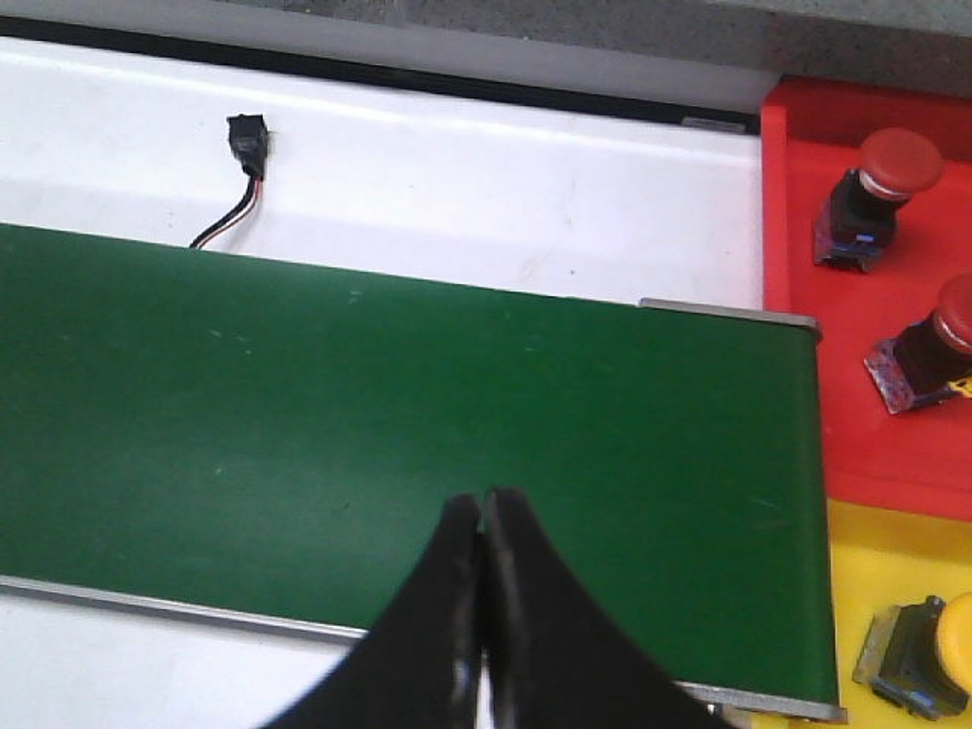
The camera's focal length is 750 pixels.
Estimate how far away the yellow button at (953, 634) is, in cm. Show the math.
Actual size ≈ 2.7 cm
Endpoints: (953, 599), (953, 681)
Apparent size = 681 - 599 = 82 px
Distance = focal length · actual size / apparent size = 750 · 2.7 / 82 = 24.7 cm
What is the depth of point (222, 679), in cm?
32.2
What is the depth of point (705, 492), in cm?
29.2
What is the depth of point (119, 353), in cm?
31.3
